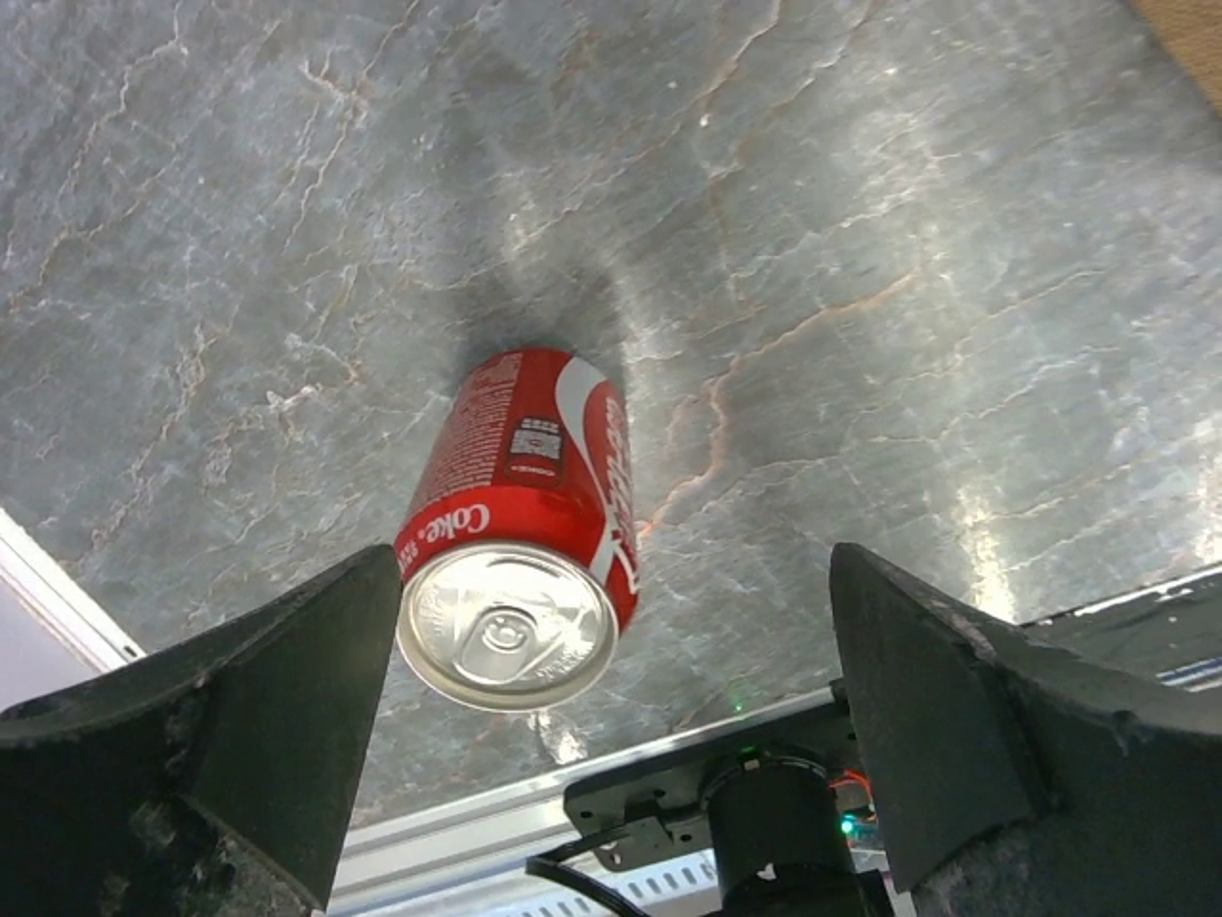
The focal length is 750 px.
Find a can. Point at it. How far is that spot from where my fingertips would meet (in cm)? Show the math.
Where the fingertips would meet: pixel (610, 553), depth ≈ 14.9 cm
Can: pixel (516, 545), depth ≈ 16.6 cm
Ahead = object depth - fingertip depth = 16.6 - 14.9 = 1.7 cm
Right of the fingertips ≈ -2.1 cm
Down from the fingertips ≈ 0.0 cm
Straight-line distance = √(ahead² + right² + down²) = √(1.7² + (-2.1)² + 0.0²) = 2.7 cm
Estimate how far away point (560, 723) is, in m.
0.359
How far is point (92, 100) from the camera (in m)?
0.220
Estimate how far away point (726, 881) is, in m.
0.326
